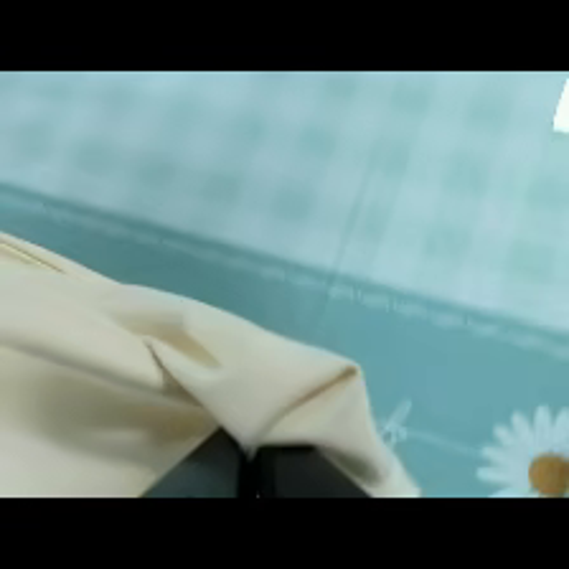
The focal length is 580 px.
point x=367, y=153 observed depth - 60.5 centimeters
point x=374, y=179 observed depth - 59.7 centimeters
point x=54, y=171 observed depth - 65.5 centimeters
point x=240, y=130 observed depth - 63.7 centimeters
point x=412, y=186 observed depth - 58.7 centimeters
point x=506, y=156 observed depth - 57.9 centimeters
